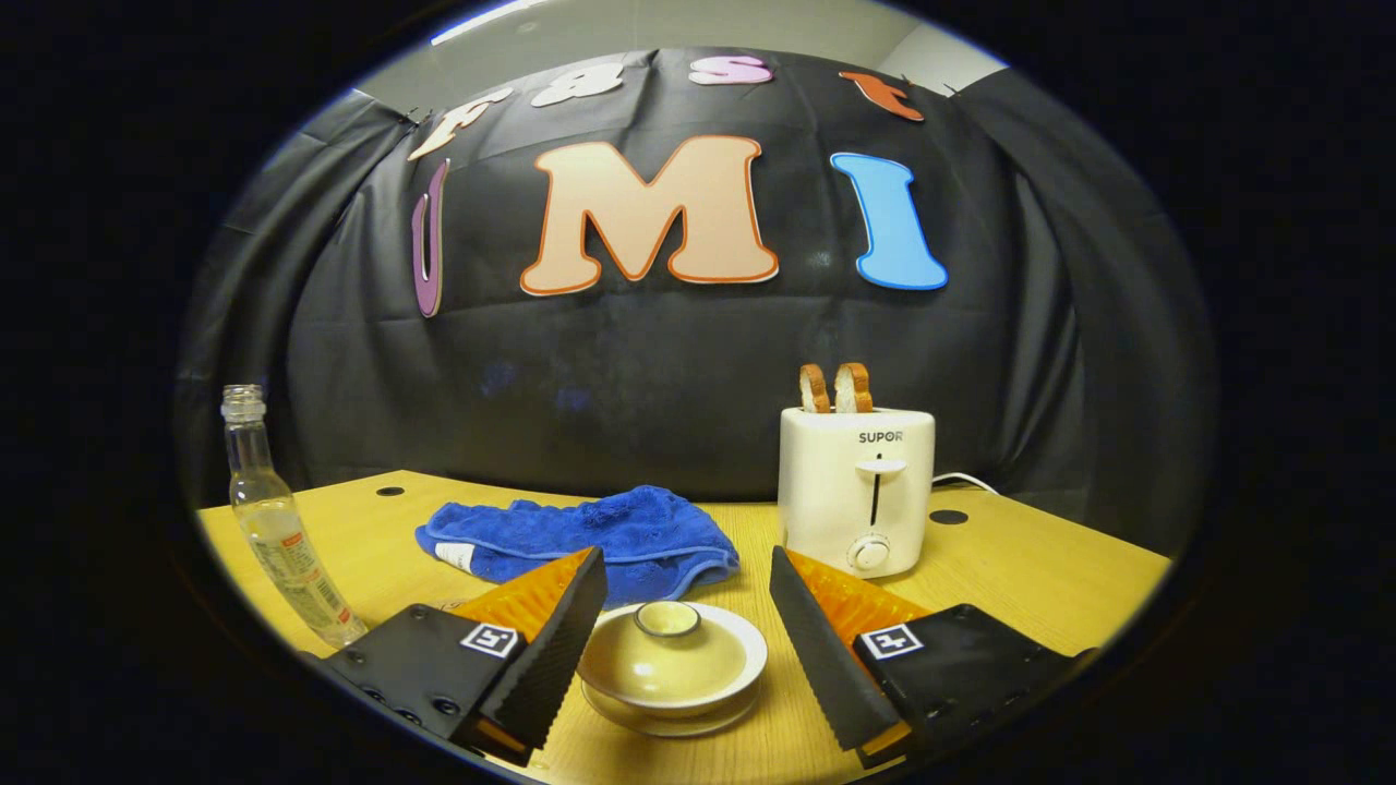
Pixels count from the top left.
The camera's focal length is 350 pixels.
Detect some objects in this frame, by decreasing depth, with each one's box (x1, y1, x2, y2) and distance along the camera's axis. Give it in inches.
purple letter U: [411, 158, 449, 318], 17.4 in
orange letter M: [520, 135, 779, 295], 16.9 in
blue letter I: [830, 153, 948, 290], 16.8 in
bread slice: [834, 363, 874, 413], 13.5 in
bread slice: [799, 363, 831, 413], 13.2 in
blue towel: [414, 485, 739, 608], 11.3 in
white toaster: [778, 408, 935, 578], 9.7 in

